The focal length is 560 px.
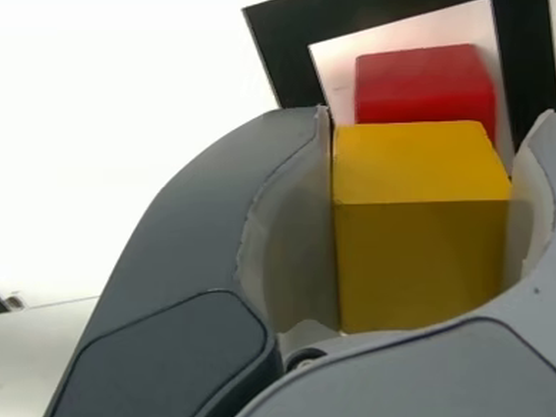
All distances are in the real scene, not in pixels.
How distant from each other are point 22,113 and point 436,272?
0.583 feet

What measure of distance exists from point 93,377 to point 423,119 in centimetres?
11.2

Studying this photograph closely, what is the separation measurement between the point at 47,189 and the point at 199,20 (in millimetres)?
105

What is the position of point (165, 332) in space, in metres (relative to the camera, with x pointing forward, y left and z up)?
(0.074, 0.014, -0.016)

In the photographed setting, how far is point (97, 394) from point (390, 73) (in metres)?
0.131

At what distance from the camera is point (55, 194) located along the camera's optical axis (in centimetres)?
24.6

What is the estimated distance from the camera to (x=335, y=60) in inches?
7.51

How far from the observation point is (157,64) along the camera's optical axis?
7.97 inches

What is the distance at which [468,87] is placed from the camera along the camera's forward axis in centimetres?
15.1

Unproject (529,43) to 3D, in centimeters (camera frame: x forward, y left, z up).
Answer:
(17.6, -8.4, 5.5)

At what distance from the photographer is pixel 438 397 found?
56mm

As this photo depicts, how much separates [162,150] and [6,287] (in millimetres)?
122

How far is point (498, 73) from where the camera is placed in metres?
0.184

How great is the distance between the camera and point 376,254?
0.118 meters

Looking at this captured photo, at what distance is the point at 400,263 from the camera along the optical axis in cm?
11.8

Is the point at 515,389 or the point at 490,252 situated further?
the point at 490,252

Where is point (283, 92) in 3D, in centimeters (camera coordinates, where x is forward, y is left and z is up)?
(20.1, -0.2, 4.2)

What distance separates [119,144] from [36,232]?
0.220ft

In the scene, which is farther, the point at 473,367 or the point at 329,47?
the point at 329,47

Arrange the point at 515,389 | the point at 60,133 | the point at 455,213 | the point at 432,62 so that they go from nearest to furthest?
the point at 515,389 → the point at 455,213 → the point at 432,62 → the point at 60,133

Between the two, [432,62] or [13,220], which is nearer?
[432,62]

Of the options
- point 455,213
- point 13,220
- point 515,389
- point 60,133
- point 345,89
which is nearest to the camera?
point 515,389

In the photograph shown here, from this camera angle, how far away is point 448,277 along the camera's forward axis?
0.387 ft
